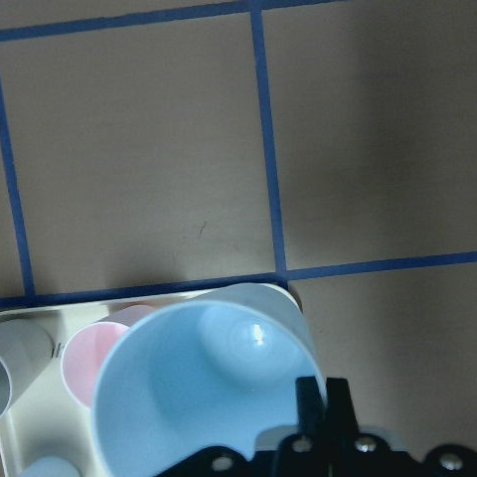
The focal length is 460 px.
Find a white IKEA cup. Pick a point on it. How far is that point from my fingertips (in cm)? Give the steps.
Where the fingertips would meet: at (328, 405), depth ≈ 16.0 cm
White IKEA cup: at (201, 375), depth ≈ 21.0 cm
Ahead = object depth - fingertip depth = 21.0 - 16.0 = 5.0 cm
Right of the fingertips ≈ -5.4 cm
Down from the fingertips ≈ 0.4 cm
Straight-line distance = √(ahead² + right² + down²) = √(5.0² + (-5.4)² + 0.4²) = 7.4 cm
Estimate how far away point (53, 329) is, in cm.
44.1
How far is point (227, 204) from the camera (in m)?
0.426
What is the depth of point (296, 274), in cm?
43.5
